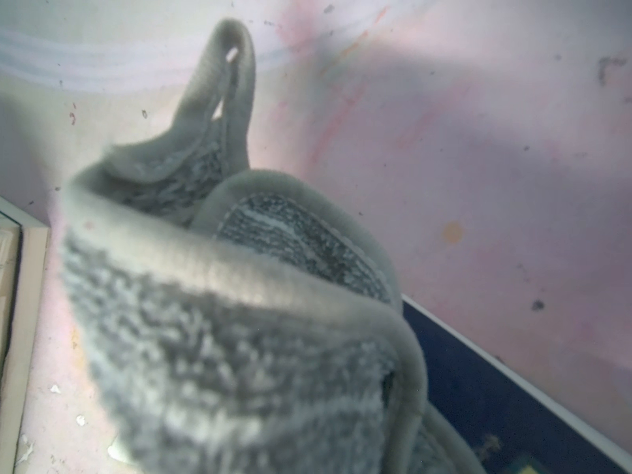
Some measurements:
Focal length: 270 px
### Where along the depth axis is the surface at (521, 363), counting from the camera?
9.1 centimeters.

### Which is the more faraway one, the surface at (53, 131) or the surface at (559, 403)?
The surface at (53, 131).

### Distance of the surface at (4, 157) from the lens?
13.1 centimeters.

